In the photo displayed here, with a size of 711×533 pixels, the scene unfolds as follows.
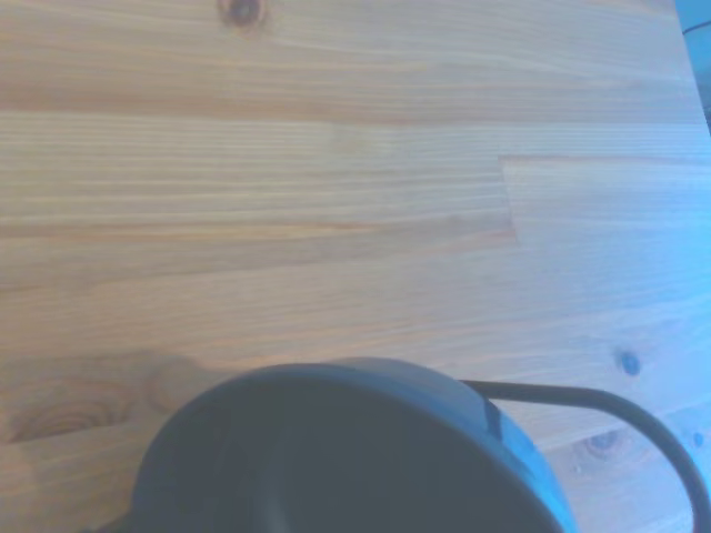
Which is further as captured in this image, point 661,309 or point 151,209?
point 661,309

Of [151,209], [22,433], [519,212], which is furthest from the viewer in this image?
[519,212]

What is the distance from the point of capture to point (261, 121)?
27.1cm

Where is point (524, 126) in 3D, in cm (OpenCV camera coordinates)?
(8.6, -7.3, 34.6)

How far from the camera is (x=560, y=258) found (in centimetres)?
33.6

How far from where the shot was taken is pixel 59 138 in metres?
0.23

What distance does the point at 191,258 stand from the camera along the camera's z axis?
0.24 metres

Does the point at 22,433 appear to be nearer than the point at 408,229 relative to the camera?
Yes

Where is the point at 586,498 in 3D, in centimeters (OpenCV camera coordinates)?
(10.4, 10.2, 30.8)

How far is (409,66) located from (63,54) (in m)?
0.15

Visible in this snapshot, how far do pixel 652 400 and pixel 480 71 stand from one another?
0.608ft

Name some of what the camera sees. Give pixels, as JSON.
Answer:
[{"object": "rack wire", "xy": [621, 405]}]

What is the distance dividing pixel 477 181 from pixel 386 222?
0.192 feet

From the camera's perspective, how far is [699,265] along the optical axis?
39.0 centimetres

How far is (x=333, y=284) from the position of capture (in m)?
0.27

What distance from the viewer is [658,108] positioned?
0.41 metres

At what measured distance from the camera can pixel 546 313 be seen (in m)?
0.32

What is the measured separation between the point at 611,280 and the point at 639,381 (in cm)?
5.2
